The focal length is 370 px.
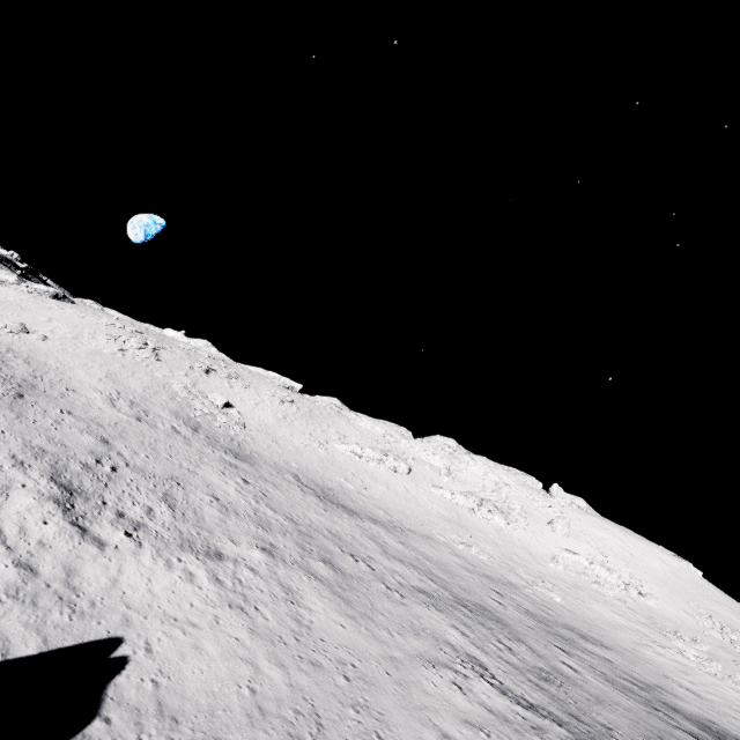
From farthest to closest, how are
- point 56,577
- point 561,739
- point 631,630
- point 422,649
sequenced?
point 631,630 > point 422,649 > point 561,739 > point 56,577

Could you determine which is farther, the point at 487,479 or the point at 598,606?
the point at 487,479

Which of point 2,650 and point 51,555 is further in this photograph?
point 51,555

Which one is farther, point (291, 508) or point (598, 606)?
point (598, 606)

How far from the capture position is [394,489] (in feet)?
167

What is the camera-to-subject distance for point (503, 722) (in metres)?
14.0

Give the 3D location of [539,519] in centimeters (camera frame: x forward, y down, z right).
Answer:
(5703, 2308, 2611)

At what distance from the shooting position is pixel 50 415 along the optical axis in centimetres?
2428

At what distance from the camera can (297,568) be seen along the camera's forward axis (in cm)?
2030

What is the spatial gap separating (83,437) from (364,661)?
21.4 m

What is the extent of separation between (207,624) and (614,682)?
82.6 ft

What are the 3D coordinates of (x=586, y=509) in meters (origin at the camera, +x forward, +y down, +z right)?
(65.06, 24.50, 38.12)

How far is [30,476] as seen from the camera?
1750cm

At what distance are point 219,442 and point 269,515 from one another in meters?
15.3

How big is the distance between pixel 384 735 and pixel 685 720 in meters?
22.8

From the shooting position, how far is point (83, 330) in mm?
47844

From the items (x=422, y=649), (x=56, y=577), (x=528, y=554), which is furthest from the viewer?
(x=528, y=554)

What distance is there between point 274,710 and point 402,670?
6138 millimetres

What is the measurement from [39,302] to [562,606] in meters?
74.2

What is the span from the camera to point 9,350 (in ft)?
111

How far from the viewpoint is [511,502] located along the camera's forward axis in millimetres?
58312

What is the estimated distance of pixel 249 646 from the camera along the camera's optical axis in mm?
13391

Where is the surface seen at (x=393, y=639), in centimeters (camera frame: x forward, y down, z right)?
(1714, 1251, 110)
